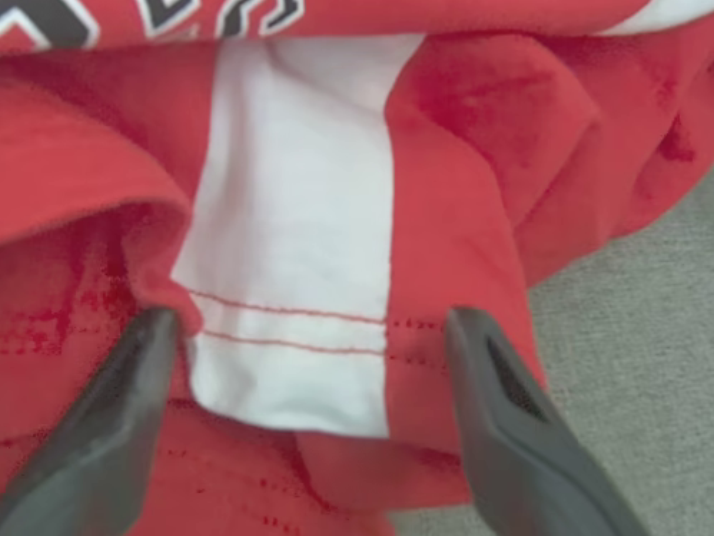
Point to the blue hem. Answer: I don't see any blue hem in this image.
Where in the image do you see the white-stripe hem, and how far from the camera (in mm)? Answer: (282,361), 100 millimetres
